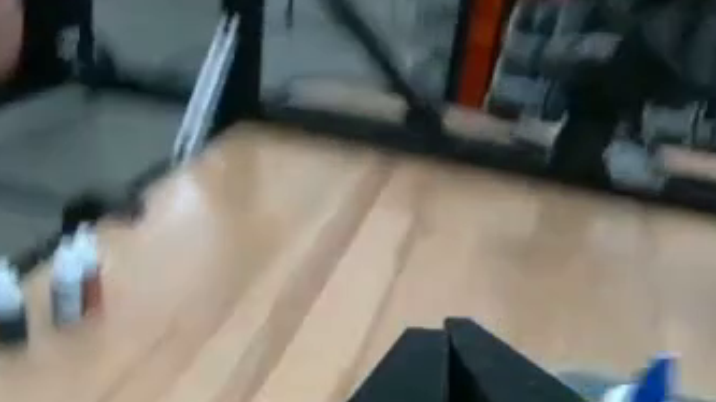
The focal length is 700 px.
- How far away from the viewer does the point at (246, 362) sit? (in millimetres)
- Approximately 407 mm.
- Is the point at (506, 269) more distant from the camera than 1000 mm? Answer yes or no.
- No
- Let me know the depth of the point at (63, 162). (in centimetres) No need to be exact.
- 253 cm.
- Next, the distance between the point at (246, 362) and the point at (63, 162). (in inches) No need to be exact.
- Roughly 93 in.
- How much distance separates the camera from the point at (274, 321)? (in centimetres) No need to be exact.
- The camera is 45 cm from the point at (274, 321).
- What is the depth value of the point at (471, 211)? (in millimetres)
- Depth: 623 mm.
